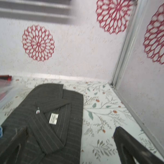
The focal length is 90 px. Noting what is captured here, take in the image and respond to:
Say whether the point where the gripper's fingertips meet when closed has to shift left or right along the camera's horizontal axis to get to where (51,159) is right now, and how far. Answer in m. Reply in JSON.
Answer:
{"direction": "left", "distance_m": 0.056}

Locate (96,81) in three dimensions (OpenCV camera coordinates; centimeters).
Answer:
(8.8, -0.6, 60.7)

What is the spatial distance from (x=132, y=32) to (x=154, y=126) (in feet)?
1.314

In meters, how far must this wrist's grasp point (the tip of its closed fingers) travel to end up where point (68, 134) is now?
0.172

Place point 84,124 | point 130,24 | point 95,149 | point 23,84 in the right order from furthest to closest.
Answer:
point 130,24, point 23,84, point 84,124, point 95,149

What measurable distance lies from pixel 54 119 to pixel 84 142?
10.3 cm

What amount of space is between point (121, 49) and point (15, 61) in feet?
1.987

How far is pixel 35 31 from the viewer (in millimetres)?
437

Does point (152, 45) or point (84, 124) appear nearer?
point (84, 124)

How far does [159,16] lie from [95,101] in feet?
1.254

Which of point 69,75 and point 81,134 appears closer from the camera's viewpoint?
point 81,134

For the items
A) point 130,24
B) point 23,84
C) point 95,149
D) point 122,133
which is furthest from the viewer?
point 130,24

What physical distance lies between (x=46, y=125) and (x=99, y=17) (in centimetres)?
49.8

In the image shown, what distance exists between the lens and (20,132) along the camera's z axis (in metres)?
0.078

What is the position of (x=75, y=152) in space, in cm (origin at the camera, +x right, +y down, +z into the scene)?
(-1.7, 15.1, 21.3)

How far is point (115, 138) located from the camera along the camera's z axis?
10.1 centimetres

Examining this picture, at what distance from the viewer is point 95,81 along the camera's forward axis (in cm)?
60.8

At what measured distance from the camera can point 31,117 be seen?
25.1cm

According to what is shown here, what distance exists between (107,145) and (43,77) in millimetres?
455

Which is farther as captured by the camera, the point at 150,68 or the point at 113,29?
the point at 113,29

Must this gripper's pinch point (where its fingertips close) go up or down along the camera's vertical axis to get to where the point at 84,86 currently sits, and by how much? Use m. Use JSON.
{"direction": "up", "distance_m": 0.028}

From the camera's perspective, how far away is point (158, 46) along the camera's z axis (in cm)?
37.2

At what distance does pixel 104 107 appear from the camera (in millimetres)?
373

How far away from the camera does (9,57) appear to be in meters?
0.465

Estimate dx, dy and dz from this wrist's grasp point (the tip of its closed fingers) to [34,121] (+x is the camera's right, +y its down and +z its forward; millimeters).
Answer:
(-123, 54, 147)

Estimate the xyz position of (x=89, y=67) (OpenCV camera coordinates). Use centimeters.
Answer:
(4.3, -8.1, 56.6)

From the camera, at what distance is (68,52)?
509 mm
